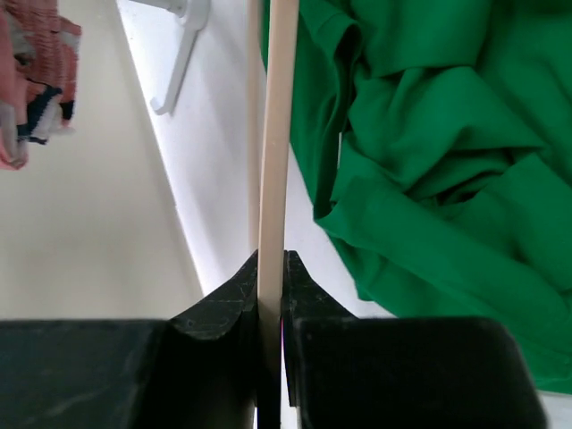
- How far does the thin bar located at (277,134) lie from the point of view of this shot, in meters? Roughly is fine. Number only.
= 0.09
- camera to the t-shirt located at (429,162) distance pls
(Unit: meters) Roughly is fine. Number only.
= 0.21
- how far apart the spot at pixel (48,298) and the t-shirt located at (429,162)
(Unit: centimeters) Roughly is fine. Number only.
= 57
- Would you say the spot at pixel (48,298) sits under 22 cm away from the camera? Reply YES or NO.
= NO
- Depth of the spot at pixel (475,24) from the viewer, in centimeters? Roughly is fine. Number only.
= 21
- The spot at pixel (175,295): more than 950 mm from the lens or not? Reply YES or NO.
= NO
